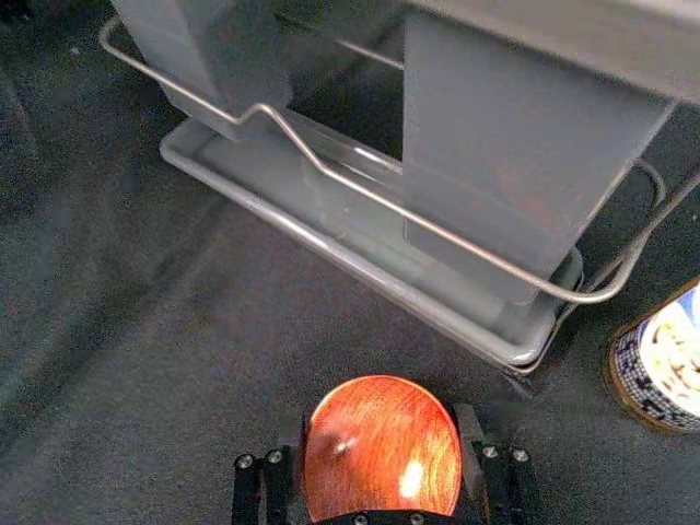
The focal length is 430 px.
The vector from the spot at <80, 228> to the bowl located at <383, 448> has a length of twenty-three centimetres.
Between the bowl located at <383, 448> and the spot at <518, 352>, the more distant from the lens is the spot at <518, 352>.
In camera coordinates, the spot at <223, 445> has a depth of twenty centimetres.
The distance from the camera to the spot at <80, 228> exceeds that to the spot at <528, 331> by seven centimetres.
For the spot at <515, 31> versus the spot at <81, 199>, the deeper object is the spot at <81, 199>.
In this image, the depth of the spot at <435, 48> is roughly ten centimetres.
